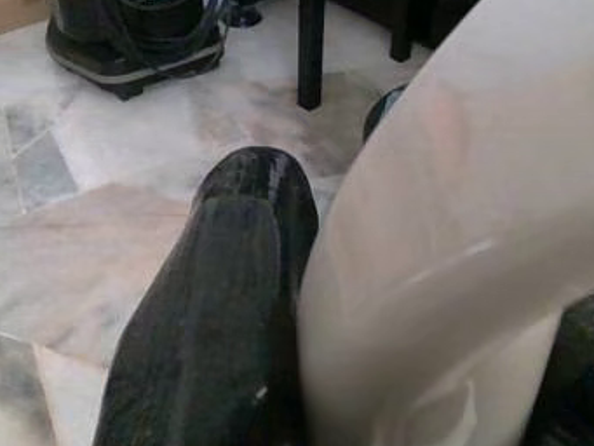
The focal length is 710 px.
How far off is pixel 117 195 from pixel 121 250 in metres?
0.11

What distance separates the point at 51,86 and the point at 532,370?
1356 millimetres

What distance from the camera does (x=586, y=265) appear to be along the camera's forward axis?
6.6 cm

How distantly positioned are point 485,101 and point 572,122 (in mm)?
10

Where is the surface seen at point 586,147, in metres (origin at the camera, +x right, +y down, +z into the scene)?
(0.026, -0.007, 0.063)

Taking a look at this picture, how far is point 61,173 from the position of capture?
1144 mm

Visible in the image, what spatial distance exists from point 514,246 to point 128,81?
1.24 metres

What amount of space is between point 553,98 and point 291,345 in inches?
1.35

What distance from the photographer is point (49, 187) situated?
1.12 metres

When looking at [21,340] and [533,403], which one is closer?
[533,403]

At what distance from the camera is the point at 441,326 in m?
0.07

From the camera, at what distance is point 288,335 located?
66 mm

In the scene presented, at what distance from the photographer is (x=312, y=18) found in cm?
117.5

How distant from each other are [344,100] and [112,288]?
1.900 feet

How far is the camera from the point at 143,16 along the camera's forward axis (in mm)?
1182

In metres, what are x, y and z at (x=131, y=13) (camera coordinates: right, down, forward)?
(-0.279, -0.359, 1.169)

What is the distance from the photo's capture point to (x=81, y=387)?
0.89 metres

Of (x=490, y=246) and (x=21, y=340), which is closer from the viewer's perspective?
(x=490, y=246)

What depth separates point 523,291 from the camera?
0.223ft

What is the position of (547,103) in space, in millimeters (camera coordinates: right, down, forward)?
(24, -12, 67)

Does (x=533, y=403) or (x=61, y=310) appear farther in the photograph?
(x=61, y=310)
